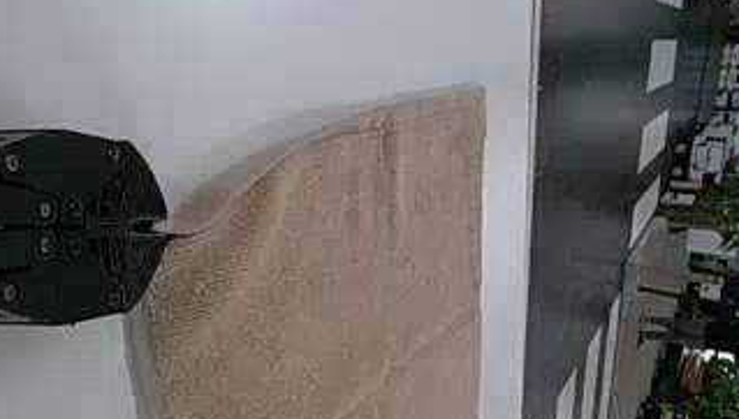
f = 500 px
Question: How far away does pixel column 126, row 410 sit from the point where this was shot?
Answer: Close to 8.5 inches.

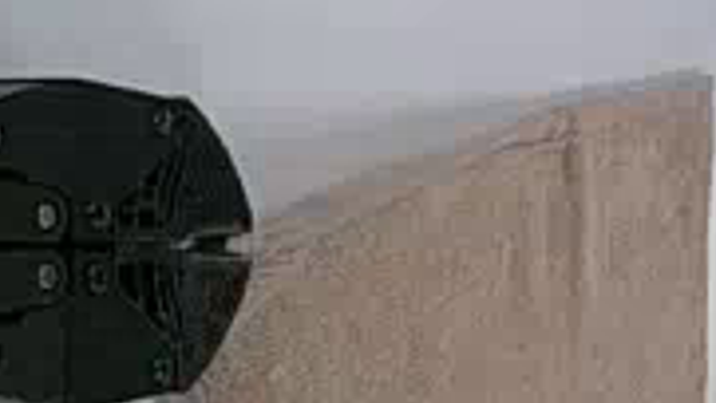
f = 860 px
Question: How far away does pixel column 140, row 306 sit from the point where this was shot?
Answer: Close to 6.9 inches.

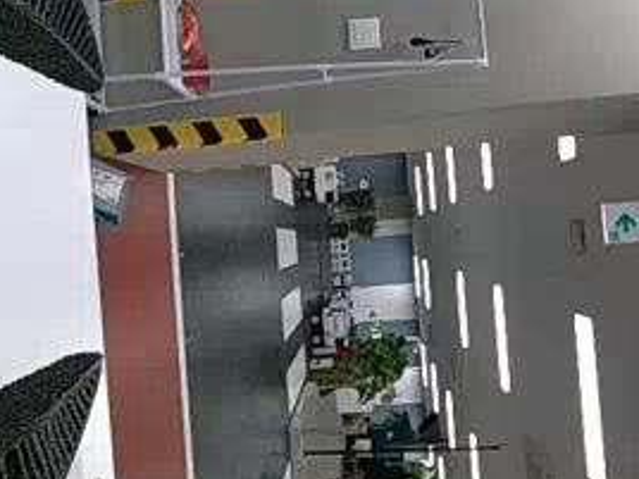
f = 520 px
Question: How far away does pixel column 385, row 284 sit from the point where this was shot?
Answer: Close to 369.1 inches.

